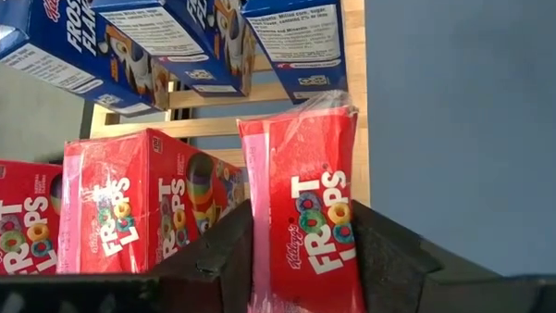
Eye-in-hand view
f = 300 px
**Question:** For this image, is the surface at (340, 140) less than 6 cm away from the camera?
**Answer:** no

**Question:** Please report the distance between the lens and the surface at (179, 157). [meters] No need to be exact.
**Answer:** It's roughly 0.15 m from the lens.

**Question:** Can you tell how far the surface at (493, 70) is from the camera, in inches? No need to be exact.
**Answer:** That's 14 in.

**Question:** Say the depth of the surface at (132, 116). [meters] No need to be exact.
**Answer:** It's 0.26 m away.

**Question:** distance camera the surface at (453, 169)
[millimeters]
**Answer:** Depth: 346 mm.

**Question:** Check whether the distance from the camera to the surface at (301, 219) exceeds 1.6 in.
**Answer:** yes

